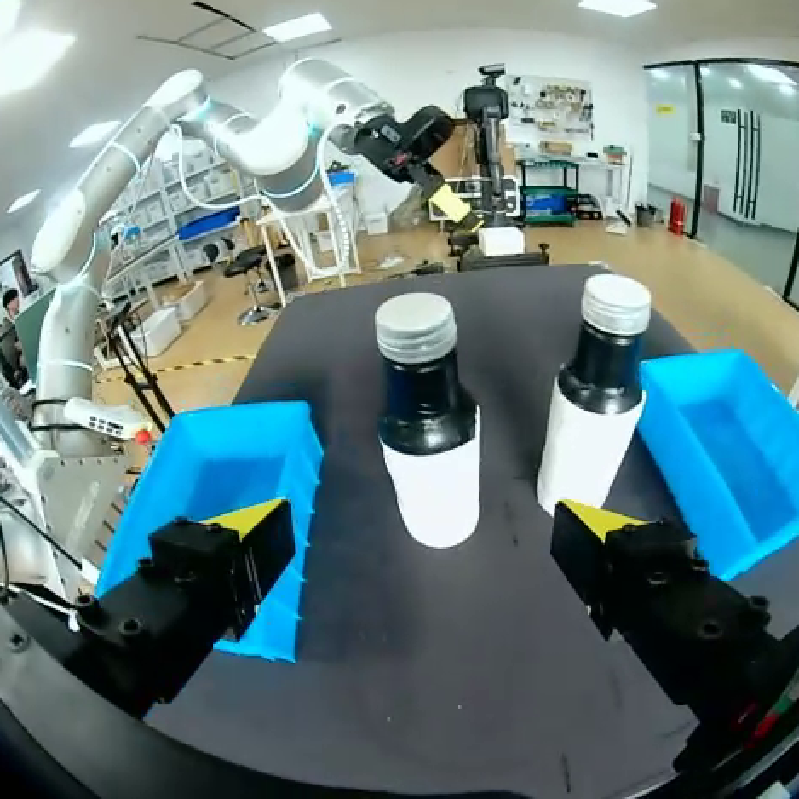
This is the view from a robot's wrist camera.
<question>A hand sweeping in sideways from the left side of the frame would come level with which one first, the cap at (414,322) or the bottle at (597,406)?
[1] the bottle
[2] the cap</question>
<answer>[2]</answer>
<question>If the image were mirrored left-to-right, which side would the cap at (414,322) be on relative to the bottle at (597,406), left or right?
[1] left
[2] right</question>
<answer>[2]</answer>
